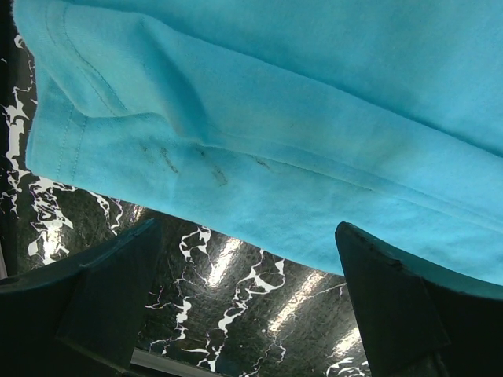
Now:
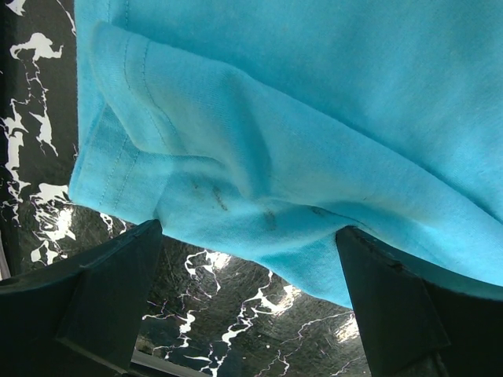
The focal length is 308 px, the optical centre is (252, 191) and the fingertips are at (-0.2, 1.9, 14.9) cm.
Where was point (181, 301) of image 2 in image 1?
[177, 287]
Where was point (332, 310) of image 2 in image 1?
[323, 285]
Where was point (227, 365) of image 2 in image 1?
[225, 356]
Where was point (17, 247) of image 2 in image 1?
[14, 240]
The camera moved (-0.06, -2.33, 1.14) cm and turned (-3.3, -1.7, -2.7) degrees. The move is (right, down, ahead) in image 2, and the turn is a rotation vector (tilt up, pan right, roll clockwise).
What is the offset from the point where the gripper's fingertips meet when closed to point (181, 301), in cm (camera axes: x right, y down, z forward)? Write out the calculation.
In image 1: (177, 287)
Lens distortion: small
Corrected for the turn = (177, 287) rotated by (3.3, 1.7, 2.7) degrees = (184, 264)
Shift in y = 264 - 301 = -37 px
Pixels from centre = 264 - 191 = 73 px
Depth = (focal length * move down - pixels from centre * move ahead) / shift = (308 * (-2.33) - 73 * 1.14) / (-37) = (-717.64 - 83.22) / (-37) = -800.86 / (-37) = 21.6 cm
Right of the camera = (x - centre x) * depth / focal length = (181 - 252) * 21.6 / 308 = -5.0 cm
Down from the camera = (y - centre y) * depth / focal length = (301 - 191) * 21.6 / 308 = 7.7 cm
From the fingertips = (right, down, depth) - fingertips = (-5.0, 7.7, 21.6) - (-0.2, 1.9, 14.9) = (-4.8, 5.8, 6.7) cm
Is that point where the fingertips would close? no
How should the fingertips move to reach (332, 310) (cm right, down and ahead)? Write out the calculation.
In image 1: (323, 285)
Lens distortion: small
Corrected for the turn = (323, 285) rotated by (3.3, 1.7, 2.7) degrees = (327, 270)
Shift in y = 270 - 310 = -40 px
Pixels from centre = 270 - 191 = 79 px
Depth = (focal length * move down - pixels from centre * move ahead) / shift = (308 * (-2.33) - 79 * 1.14) / (-40) = (-717.64 - 90.06) / (-40) = -807.7 / (-40) = 20.2 cm
Right of the camera = (x - centre x) * depth / focal length = (332 - 252) * 20.2 / 308 = 5.2 cm
Down from the camera = (y - centre y) * depth / focal length = (310 - 191) * 20.2 / 308 = 7.8 cm
From the fingertips = (right, down, depth) - fingertips = (5.2, 7.8, 20.2) - (-0.2, 1.9, 14.9) = (5.4, 5.9, 5.3) cm
Is that point where the fingertips would close? no
